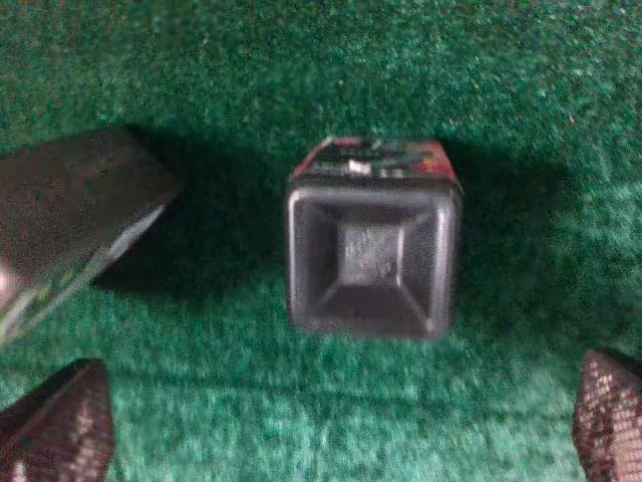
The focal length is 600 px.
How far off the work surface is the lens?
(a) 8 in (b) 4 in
(a)
